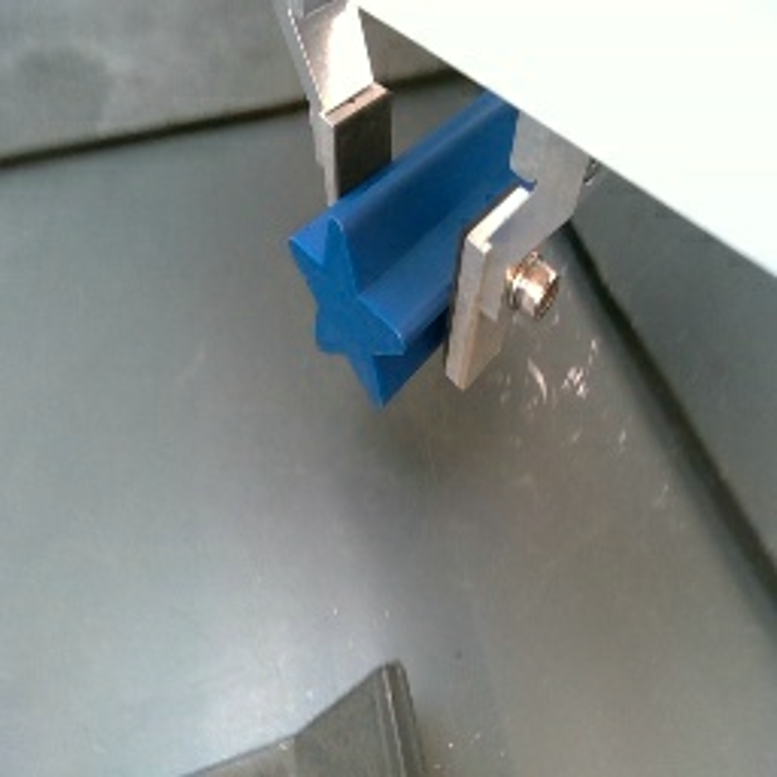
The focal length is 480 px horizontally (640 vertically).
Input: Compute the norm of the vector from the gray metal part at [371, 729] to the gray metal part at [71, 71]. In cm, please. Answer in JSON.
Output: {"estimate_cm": 29.5}
